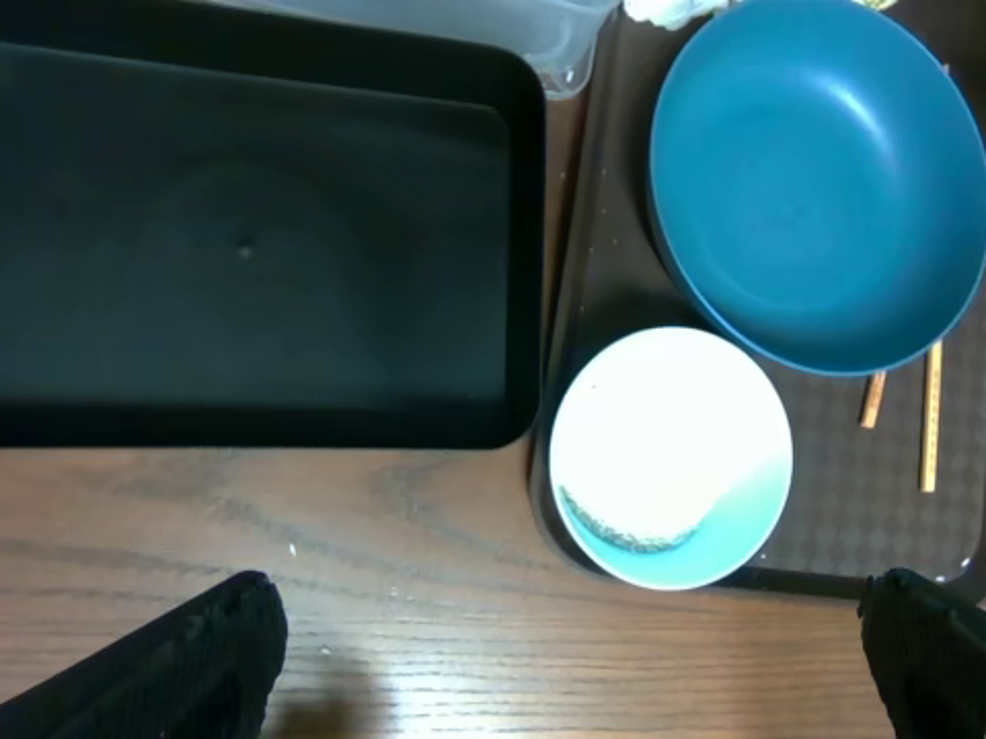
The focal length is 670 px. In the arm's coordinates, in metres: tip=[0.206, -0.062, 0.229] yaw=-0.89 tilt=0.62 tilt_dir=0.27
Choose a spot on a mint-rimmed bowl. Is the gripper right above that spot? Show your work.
Mint-rimmed bowl: at (672, 456)
Going straight down, the gripper lands at: (431, 487)
Gap right in the picture ≈ 0.120 m
Gap up in the picture ≈ 0.016 m
Picture right, in the arm's axes = (cos(yaw), sin(yaw)) = (cos(-0.89), sin(-0.89)) = (0.629, -0.777)
Picture up, in the arm's axes = (-sin(yaw), cos(yaw)) = (0.777, 0.629)
Move = gap right · picture right + gap up · picture up = 0.120 · (0.629, -0.777) + 0.016 · (0.777, 0.629) = (0.088, -0.083) m
Target = tip + move = (0.206, -0.062) + (0.088, -0.083) = (0.294, -0.145) m
Distance to move = √(0.088² + (-0.083)²) = 0.121 m
Lined up (within 0.02 m)? 0.121 ≥ 0.02, so no
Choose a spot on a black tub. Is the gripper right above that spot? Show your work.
Black tub: at (218, 247)
Going straight down, the gripper lands at: (431, 487)
Gap right in the picture ≈ -0.100 m
Gap up in the picture ≈ 0.110 m
Picture right, in the arm's axes = (cos(yaw), sin(yaw)) = (cos(-0.89), sin(-0.89)) = (0.629, -0.777)
Picture up, in the arm's axes = (-sin(yaw), cos(yaw)) = (0.777, 0.629)
Move = gap right · picture right + gap up · picture up = -0.100 · (0.629, -0.777) + 0.110 · (0.777, 0.629) = (0.023, 0.147) m
Target = tip + move = (0.206, -0.062) + (0.023, 0.147) = (0.229, 0.085) m
Distance to move = √(0.023² + 0.147²) = 0.149 m
Lined up (within 0.02 m)? 0.149 ≥ 0.02, so no
